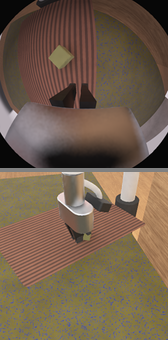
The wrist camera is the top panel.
the cube at (61, 57) distance from viewpoint: 8.9 cm
d(the cube at (61, 57), pixel (139, 63)): 20.0 cm
relative depth pixel (90, 86) wrt pixel (100, 46): 3.9 cm
pixel (90, 86) ↔ pixel (41, 85) distance: 14.3 cm
distance between pixel (100, 46) and pixel (113, 66): 5.3 cm
camera-to-pixel (139, 63) distance: 11.2 cm
farther from camera (pixel (41, 85) vs pixel (124, 43)): pixel (41, 85)
